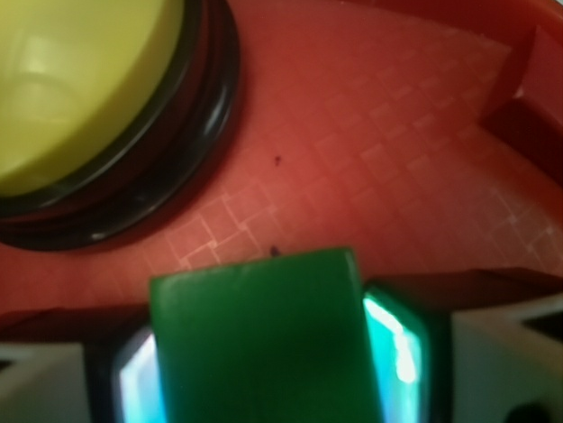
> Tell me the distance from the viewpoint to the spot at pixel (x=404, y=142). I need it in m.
0.076 m
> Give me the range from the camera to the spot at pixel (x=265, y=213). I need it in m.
0.072 m
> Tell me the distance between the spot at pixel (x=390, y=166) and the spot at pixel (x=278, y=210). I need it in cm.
3.0 cm
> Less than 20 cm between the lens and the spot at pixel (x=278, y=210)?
Yes
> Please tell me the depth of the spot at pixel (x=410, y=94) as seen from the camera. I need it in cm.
7.8 cm
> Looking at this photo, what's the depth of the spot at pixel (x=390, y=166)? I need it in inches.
2.9 in
